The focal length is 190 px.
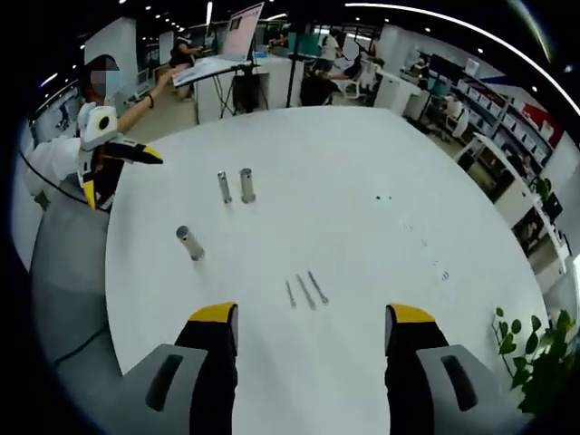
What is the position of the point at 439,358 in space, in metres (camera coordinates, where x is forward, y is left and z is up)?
(0.047, -0.055, -0.055)

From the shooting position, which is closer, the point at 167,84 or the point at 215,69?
the point at 215,69

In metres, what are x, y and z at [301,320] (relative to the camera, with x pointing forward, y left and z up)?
(0.228, 0.001, -0.129)

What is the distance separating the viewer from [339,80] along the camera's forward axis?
5.901ft

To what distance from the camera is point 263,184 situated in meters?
0.363

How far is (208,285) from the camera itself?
0.237m

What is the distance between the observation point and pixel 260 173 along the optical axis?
1.248 ft

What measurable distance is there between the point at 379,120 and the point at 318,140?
1.267 feet

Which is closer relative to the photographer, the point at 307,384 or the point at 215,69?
the point at 307,384

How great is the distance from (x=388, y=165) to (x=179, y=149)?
1.853 feet

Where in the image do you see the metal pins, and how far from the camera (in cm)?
(189, 242), 22.6 cm

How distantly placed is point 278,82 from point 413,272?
6.869ft

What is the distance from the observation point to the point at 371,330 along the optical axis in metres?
0.226

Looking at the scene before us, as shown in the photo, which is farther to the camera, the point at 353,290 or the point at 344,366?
the point at 353,290

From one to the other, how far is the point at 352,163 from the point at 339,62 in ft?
7.443

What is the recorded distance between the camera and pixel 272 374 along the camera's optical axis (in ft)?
0.590

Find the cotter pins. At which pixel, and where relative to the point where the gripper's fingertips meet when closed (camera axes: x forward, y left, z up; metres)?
(304,289), offset (0.129, 0.001, -0.032)

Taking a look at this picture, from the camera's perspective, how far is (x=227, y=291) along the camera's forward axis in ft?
0.778

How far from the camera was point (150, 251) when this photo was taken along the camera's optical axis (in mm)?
247
